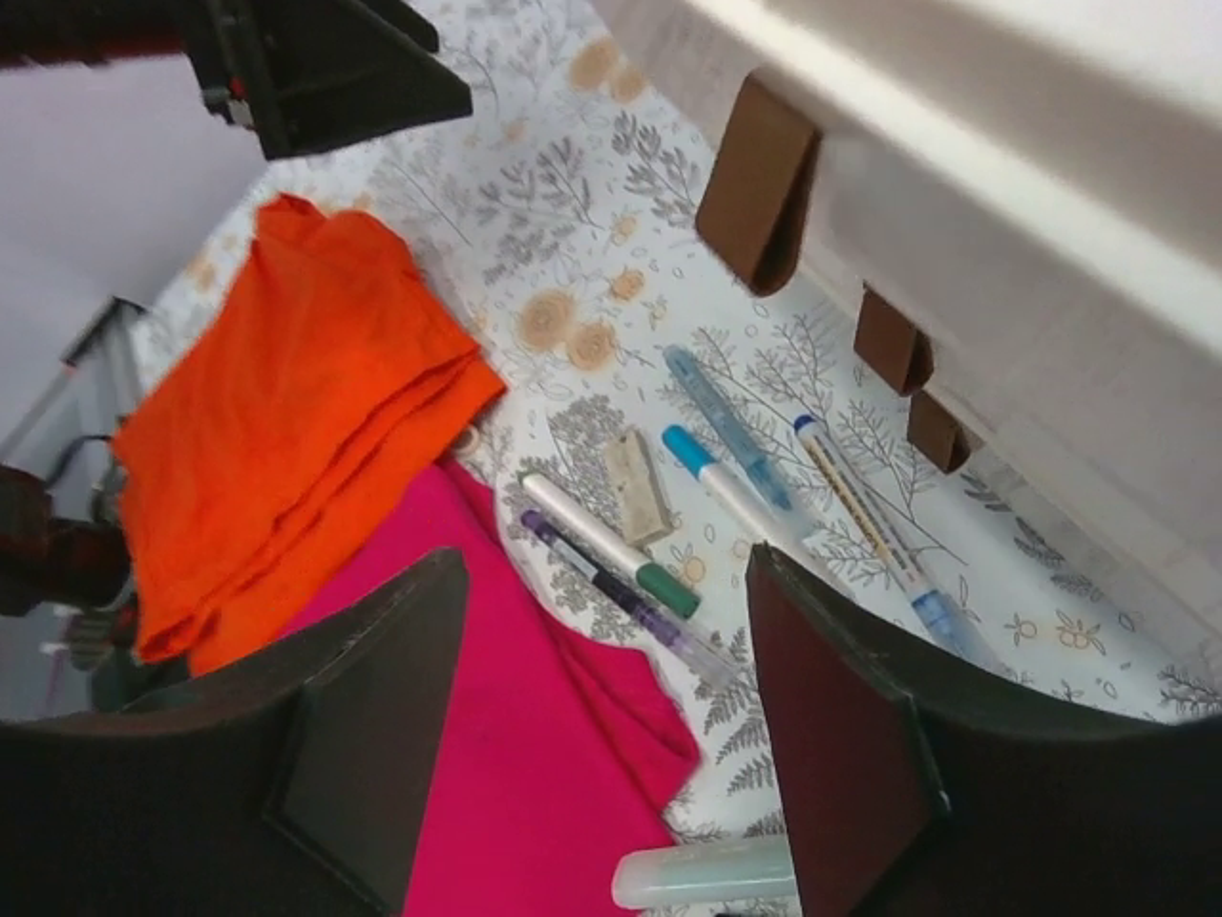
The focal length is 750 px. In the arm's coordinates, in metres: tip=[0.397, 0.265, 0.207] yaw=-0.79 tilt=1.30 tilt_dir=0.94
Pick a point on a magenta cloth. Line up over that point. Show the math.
Magenta cloth: pixel (566, 755)
Spot straight below the gripper: (844, 665)
Error right in the image ≈ -0.122 m
Error up in the image ≈ -0.032 m
Image right, in the arm's axes = (cos(yaw), sin(yaw)) = (cos(-0.79), sin(-0.79)) = (0.704, -0.710)
Image up, in the arm's axes = (-sin(yaw), cos(yaw)) = (0.710, 0.704)
Move = error right × image right + error up × image up = -0.122 × (0.704, -0.710) + (-0.032) × (0.710, 0.704) = (-0.109, 0.064) m
New position = tip + move = (0.397, 0.265) + (-0.109, 0.064) = (0.288, 0.329) m
Distance to move = √((-0.109)² + 0.064²) = 0.126 m
Lined up before the move (within 0.02 m)? 0.126 ≥ 0.02, so no
